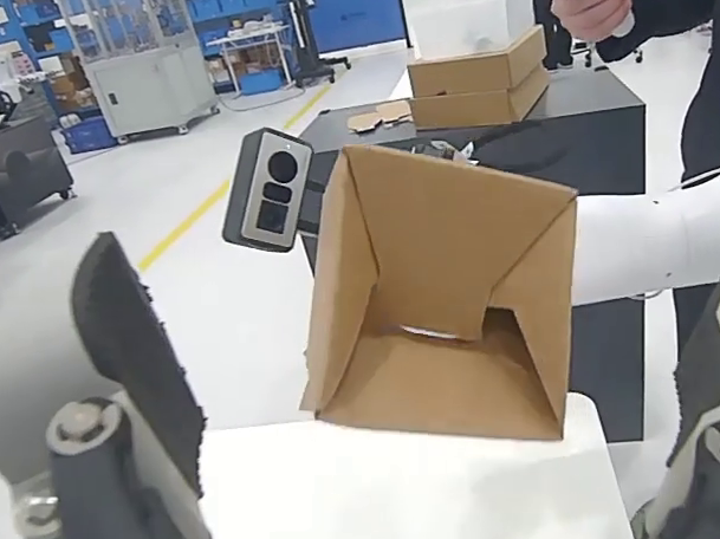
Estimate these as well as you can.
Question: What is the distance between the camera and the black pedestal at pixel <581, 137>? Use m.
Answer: It's 1.068 meters away.

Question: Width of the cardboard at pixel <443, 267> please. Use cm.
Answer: 8.1 centimeters, roughly.

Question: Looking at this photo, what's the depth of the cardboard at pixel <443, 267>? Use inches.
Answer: 7.3 inches or so.

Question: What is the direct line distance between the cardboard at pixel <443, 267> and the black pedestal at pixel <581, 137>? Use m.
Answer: Just about 0.954 meters.

